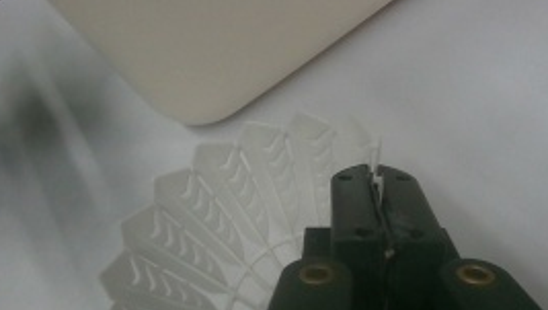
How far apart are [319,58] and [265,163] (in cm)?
9.4

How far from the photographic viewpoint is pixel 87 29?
0.579 ft

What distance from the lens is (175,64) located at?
0.640 feet

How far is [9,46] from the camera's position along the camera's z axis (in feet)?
1.138

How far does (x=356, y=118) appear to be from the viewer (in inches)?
8.40

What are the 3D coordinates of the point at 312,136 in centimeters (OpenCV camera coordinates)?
(1.5, -0.7, 16.8)

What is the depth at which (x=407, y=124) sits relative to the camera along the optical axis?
20.3cm

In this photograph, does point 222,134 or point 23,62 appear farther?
point 23,62

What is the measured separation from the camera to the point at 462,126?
193 millimetres

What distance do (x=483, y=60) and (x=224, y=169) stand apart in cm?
13.4

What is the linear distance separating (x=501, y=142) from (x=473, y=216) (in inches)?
1.45

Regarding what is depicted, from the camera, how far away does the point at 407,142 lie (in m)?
0.198

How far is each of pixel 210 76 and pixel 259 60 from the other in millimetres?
24

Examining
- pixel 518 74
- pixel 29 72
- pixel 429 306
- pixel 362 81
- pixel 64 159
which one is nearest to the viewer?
pixel 429 306

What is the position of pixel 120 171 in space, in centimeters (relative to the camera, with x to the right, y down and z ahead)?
(-8.0, 0.9, 24.6)

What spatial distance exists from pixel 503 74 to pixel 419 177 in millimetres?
66

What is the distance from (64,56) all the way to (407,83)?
22.9cm

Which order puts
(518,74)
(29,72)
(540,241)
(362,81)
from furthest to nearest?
(29,72)
(362,81)
(518,74)
(540,241)

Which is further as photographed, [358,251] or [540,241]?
[540,241]

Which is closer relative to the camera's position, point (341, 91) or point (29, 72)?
point (341, 91)

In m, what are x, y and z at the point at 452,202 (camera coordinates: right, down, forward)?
(0.074, 0.019, 0.177)

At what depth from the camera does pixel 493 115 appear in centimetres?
19.0

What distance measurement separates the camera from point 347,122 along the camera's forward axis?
0.213 metres
